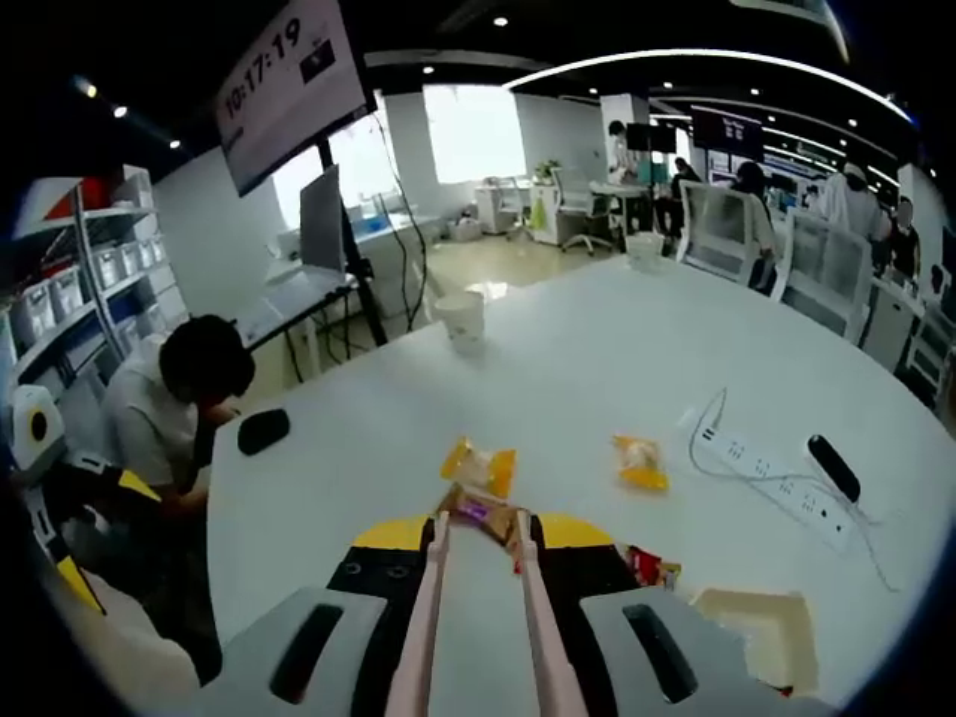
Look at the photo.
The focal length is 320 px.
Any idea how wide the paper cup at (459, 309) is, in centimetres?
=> 6.0
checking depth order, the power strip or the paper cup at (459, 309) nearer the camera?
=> power strip
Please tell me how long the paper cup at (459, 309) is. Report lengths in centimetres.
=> 9.6
